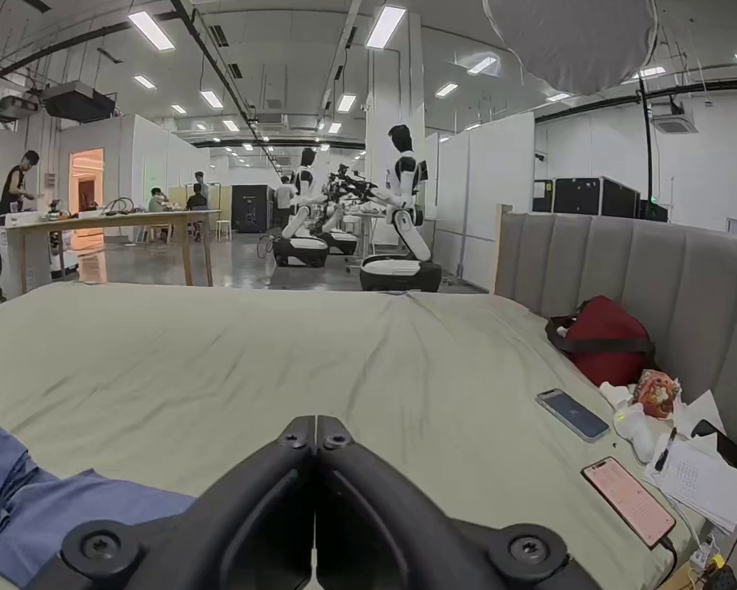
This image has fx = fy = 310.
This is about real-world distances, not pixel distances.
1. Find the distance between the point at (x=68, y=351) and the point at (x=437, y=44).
Roughly 25.8 feet.
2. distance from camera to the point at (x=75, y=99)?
Roughly 11.1 feet.
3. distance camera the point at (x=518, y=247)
Roughly 3.6 feet.
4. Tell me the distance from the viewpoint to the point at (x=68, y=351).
Roughly 1.5 feet.
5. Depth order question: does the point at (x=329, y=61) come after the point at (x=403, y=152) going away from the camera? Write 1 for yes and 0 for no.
1
